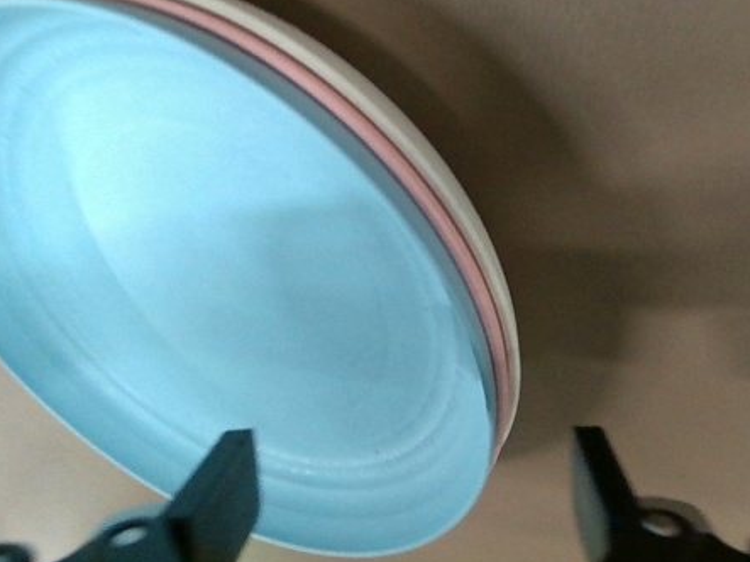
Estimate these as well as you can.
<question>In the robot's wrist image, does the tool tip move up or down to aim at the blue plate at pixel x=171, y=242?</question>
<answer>Up, in the image.</answer>
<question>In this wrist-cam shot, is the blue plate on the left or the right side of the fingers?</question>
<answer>Left!</answer>
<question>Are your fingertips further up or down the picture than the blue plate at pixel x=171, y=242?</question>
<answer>In the picture, the fingertips appear further down.</answer>
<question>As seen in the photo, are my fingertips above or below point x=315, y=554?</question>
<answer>The fingertips appear above point x=315, y=554 in the photo.</answer>
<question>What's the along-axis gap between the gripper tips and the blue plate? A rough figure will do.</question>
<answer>I'd say 5 cm.</answer>
